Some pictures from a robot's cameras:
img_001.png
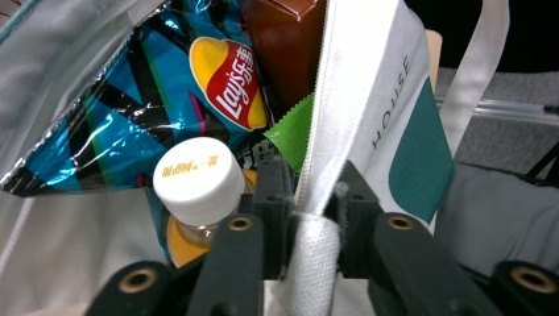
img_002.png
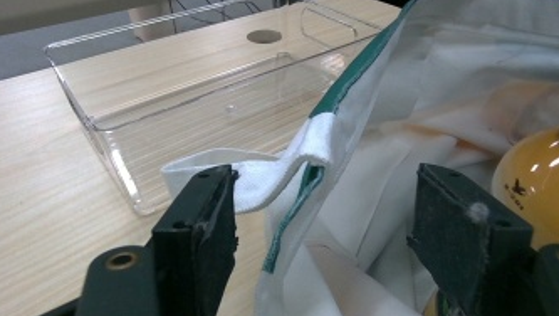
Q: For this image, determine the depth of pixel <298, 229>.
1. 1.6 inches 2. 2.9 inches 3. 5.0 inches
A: 3. 5.0 inches
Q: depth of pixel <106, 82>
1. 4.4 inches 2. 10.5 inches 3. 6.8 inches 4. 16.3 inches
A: 4. 16.3 inches
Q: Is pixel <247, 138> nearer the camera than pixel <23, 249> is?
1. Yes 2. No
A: 2. No
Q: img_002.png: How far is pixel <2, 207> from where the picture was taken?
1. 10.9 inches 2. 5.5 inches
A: 1. 10.9 inches
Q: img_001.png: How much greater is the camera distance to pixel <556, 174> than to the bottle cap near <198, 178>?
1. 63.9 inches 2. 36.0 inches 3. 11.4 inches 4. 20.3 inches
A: 3. 11.4 inches
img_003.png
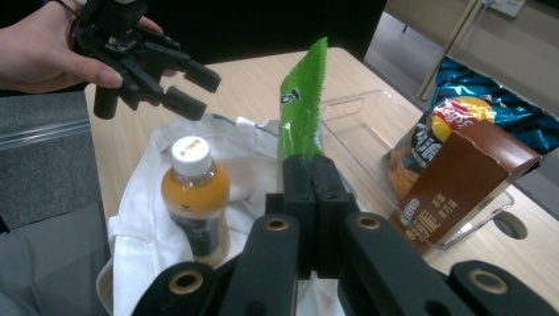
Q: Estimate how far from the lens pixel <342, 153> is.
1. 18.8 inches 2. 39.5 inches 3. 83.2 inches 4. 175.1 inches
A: 1. 18.8 inches
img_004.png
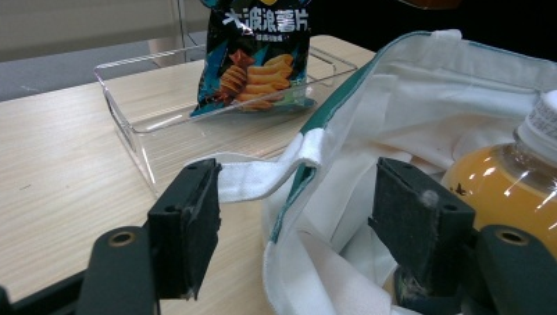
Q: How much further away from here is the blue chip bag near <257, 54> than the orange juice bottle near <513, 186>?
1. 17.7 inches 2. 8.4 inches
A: 2. 8.4 inches
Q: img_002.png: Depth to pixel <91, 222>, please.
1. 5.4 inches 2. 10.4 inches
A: 2. 10.4 inches
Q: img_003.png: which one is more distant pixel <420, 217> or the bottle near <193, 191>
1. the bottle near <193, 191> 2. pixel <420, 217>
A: 2. pixel <420, 217>
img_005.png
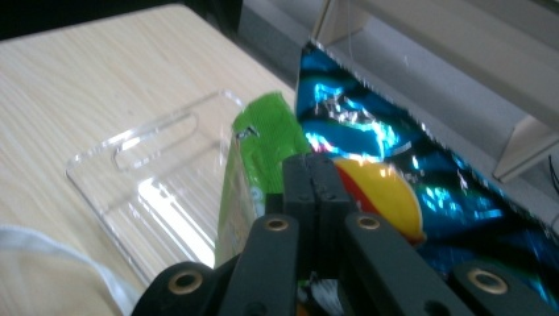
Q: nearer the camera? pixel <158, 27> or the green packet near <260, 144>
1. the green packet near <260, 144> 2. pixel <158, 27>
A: 1. the green packet near <260, 144>
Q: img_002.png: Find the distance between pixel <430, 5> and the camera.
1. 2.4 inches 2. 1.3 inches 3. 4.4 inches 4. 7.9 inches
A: 4. 7.9 inches
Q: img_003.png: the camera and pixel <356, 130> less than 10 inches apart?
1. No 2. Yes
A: 1. No
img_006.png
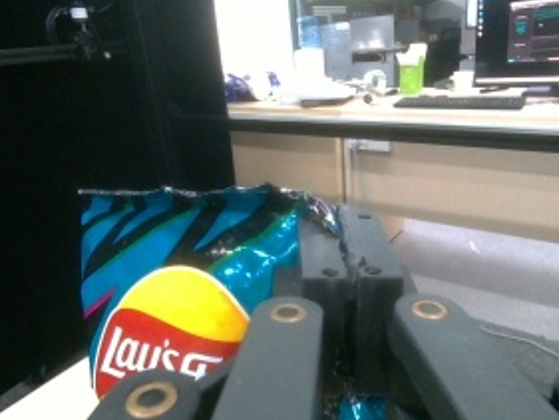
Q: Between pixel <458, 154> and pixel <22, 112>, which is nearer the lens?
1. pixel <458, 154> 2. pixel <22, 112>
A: 2. pixel <22, 112>
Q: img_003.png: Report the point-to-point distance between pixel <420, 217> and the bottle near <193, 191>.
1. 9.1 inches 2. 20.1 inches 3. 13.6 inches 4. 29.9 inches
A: 1. 9.1 inches
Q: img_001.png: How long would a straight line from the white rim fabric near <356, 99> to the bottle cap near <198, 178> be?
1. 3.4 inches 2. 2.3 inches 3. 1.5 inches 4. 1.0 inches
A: 2. 2.3 inches
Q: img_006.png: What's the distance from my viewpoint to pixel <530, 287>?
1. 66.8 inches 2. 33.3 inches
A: 1. 66.8 inches
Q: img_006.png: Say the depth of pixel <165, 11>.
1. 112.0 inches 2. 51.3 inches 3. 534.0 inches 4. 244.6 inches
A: 2. 51.3 inches
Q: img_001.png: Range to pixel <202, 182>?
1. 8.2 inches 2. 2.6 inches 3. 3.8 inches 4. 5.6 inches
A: 3. 3.8 inches
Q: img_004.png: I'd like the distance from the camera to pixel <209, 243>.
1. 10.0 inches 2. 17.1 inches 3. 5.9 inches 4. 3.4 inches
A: 4. 3.4 inches
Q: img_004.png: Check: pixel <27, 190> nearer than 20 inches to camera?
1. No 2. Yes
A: 2. Yes
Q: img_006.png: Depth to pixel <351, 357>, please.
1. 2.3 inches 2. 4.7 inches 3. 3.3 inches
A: 3. 3.3 inches
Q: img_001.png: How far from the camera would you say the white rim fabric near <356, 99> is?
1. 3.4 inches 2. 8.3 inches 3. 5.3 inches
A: 1. 3.4 inches
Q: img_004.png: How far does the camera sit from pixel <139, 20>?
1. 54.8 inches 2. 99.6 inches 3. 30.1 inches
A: 1. 54.8 inches
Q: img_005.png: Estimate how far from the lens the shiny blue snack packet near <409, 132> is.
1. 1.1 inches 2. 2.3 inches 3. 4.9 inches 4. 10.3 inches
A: 3. 4.9 inches
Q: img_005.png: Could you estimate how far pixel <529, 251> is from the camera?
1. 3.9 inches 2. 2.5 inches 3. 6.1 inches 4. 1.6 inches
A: 1. 3.9 inches
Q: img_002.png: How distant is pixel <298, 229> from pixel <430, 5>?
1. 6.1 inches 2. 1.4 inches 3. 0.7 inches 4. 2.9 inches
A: 1. 6.1 inches
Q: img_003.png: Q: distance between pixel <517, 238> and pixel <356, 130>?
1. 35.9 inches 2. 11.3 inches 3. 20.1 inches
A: 2. 11.3 inches
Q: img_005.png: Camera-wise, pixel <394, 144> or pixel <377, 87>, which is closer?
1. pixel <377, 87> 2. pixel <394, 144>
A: 2. pixel <394, 144>
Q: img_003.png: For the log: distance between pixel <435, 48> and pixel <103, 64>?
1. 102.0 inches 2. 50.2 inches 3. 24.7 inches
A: 1. 102.0 inches
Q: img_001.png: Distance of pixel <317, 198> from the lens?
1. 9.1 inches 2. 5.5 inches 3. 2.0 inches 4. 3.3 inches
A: 4. 3.3 inches
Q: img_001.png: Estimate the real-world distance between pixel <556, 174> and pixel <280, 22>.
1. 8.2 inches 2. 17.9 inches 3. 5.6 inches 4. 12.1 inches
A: 2. 17.9 inches
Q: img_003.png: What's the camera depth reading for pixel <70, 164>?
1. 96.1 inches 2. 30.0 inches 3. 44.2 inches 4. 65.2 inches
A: 3. 44.2 inches
